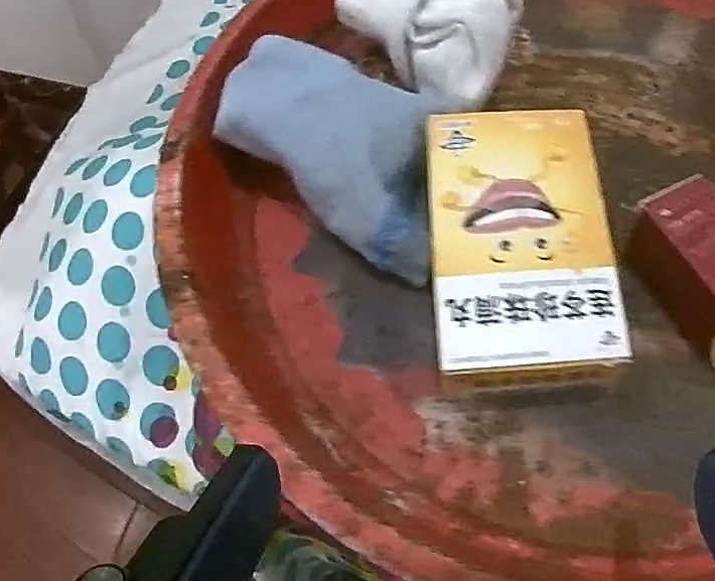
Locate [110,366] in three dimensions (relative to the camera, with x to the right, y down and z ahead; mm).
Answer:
(-158, 46, 369)

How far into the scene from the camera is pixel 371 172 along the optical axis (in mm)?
187

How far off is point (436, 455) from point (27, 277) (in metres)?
0.370

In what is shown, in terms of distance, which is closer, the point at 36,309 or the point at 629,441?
the point at 629,441

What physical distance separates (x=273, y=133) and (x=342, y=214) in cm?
3.6

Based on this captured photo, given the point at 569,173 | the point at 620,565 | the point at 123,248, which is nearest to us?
the point at 620,565

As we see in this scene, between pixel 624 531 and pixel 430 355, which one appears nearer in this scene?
pixel 624 531

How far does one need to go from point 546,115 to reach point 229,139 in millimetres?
108

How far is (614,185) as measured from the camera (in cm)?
21.4

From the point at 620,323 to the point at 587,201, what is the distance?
0.039 meters

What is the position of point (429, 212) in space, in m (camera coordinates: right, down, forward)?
(0.021, -0.023, 0.180)

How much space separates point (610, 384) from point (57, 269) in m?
0.360

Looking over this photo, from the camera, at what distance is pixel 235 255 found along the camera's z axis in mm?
217

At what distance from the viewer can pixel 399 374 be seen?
0.627ft

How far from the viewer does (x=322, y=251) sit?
0.217 meters

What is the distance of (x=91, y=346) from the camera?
14.66 inches

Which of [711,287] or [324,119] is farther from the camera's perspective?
[324,119]

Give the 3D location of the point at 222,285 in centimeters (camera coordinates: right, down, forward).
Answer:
(-4.4, -0.2, 19.7)

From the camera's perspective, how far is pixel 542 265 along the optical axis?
165 mm

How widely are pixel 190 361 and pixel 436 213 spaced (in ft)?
0.263

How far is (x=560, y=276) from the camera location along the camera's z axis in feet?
0.533

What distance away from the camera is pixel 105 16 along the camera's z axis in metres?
0.888

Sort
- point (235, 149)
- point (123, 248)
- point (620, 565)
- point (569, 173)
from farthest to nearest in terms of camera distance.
1. point (123, 248)
2. point (235, 149)
3. point (569, 173)
4. point (620, 565)
